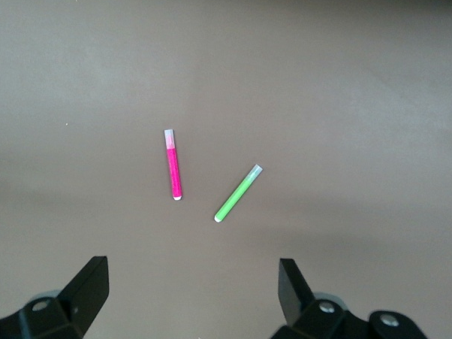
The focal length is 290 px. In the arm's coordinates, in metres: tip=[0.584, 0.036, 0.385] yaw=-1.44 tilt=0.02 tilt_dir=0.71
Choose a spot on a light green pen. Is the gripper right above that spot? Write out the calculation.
Light green pen: pixel (256, 170)
Spot straight below the gripper: (211, 171)
Gap right in the picture: about 0.084 m
Gap up in the picture: about 0.004 m
Picture right, in the arm's axes = (cos(yaw), sin(yaw)) = (cos(-1.44), sin(-1.44)) = (0.130, -0.991)
Picture up, in the arm's axes = (-sin(yaw), cos(yaw)) = (0.991, 0.130)
Move = gap right * picture right + gap up * picture up = 0.084 * (0.130, -0.991) + 0.004 * (0.991, 0.130) = (0.015, -0.083) m
Target = tip + move = (0.584, 0.036) + (0.015, -0.083) = (0.599, -0.047) m
Length of the move = sqrt(0.015^2 + (-0.083)^2) = 0.084 m
Lined up (within 0.02 m)? 0.084 >= 0.02, so no
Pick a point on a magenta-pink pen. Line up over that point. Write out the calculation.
Magenta-pink pen: pixel (167, 132)
Spot straight below the gripper: (211, 171)
Gap right in the picture: about -0.079 m
Gap up in the picture: about 0.075 m
Picture right, in the arm's axes = (cos(yaw), sin(yaw)) = (cos(-1.44), sin(-1.44)) = (0.130, -0.991)
Picture up, in the arm's axes = (-sin(yaw), cos(yaw)) = (0.991, 0.130)
Move = gap right * picture right + gap up * picture up = -0.079 * (0.130, -0.991) + 0.075 * (0.991, 0.130) = (0.064, 0.088) m
Target = tip + move = (0.584, 0.036) + (0.064, 0.088) = (0.648, 0.124) m
Length of the move = sqrt(0.064^2 + 0.088^2) = 0.109 m
Lined up before moving (within 0.02 m)? 0.109 >= 0.02, so no
